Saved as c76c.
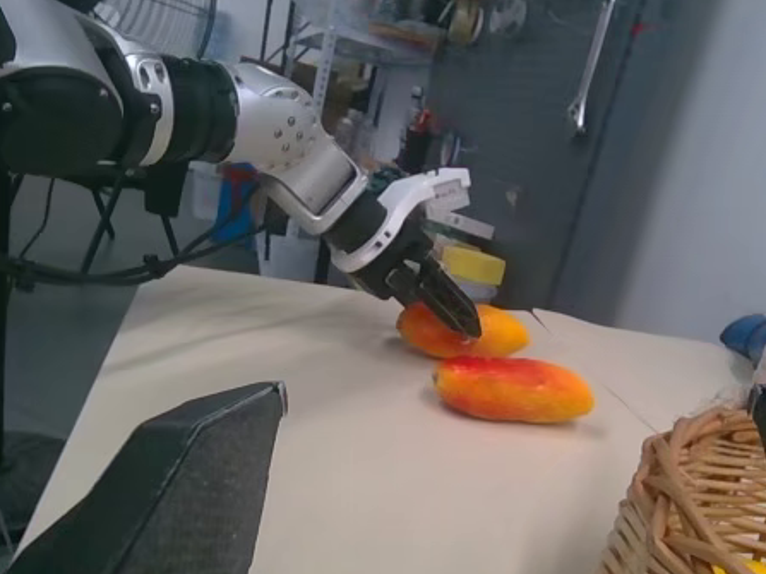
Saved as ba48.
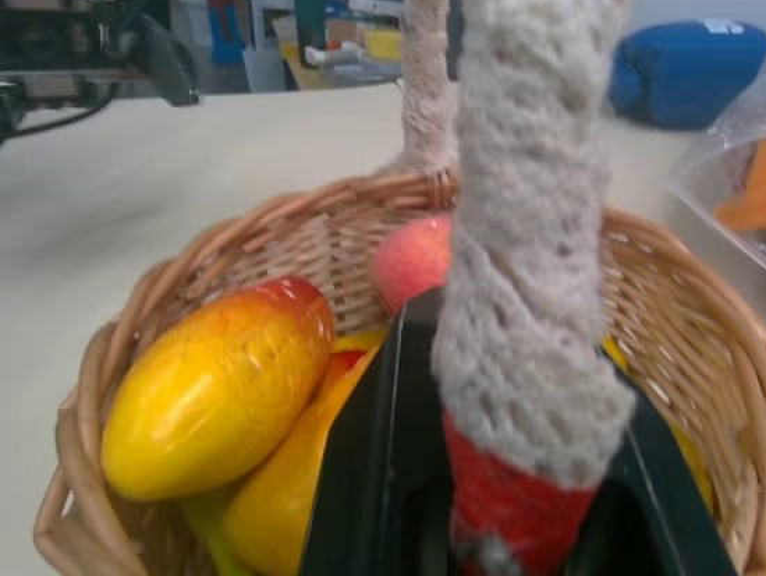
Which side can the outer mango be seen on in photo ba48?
left

